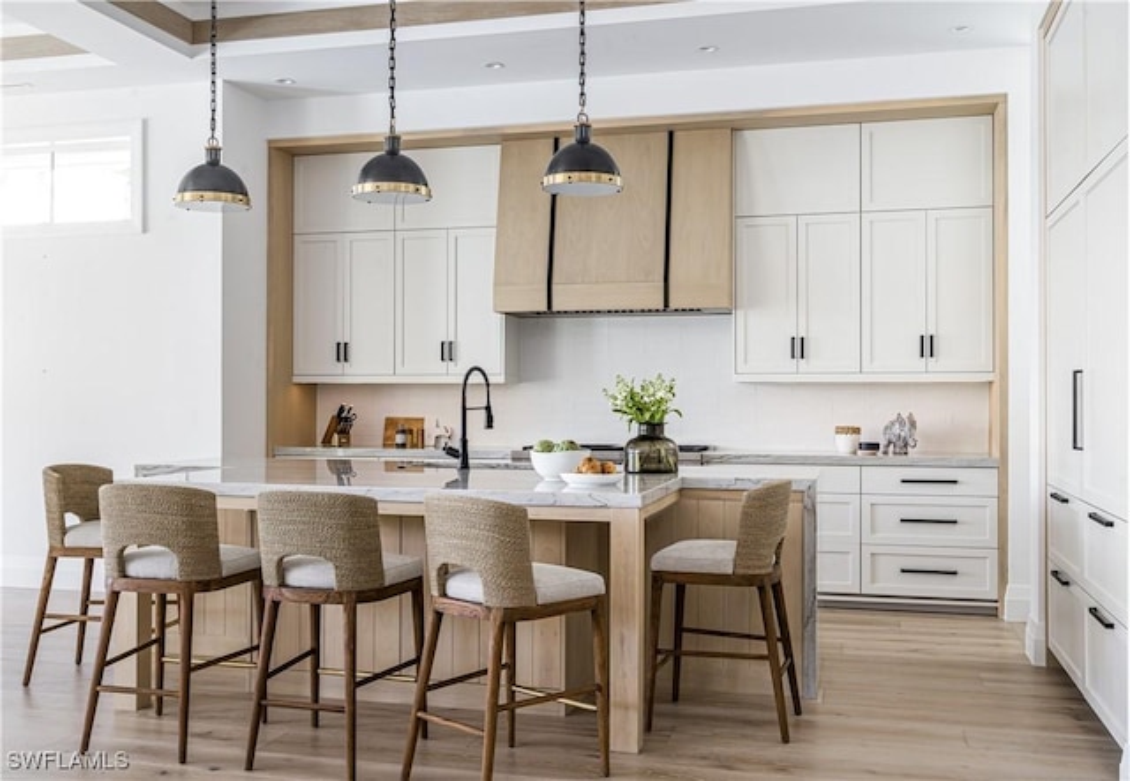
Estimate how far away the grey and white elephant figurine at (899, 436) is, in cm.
621.9
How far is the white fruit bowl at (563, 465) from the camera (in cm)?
397.7
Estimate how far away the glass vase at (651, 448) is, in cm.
421.9
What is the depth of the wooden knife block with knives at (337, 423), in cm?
711.7
